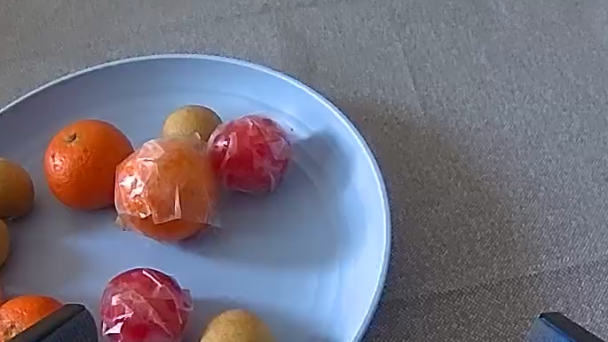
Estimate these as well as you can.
From the image, the width of the red fruit seen at (248, 149) is estimated at 1.2 in.
The light blue plate seen at (302, 258) lies at roughly 9.5 in from the camera.
The Euclidean distance from the light blue plate seen at (302, 258) to the red fruit seen at (248, 149) measures 1.8 in.
